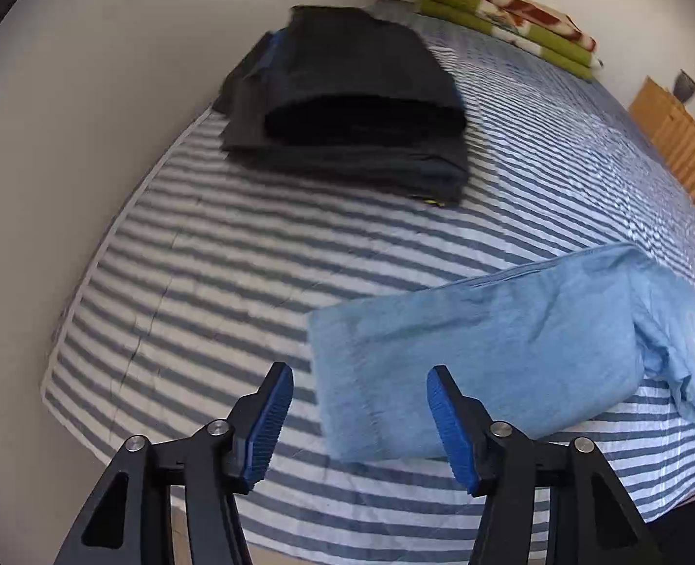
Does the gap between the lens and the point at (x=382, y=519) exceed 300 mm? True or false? false
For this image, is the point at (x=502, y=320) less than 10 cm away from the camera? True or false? false
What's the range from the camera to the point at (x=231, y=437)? Close to 7.2 cm.
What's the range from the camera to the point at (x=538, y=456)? Looks like 6.2 cm.
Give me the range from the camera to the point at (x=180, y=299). It's roughly 20.4 cm from the lens.
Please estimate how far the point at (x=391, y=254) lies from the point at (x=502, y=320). It's about 10.0 cm.
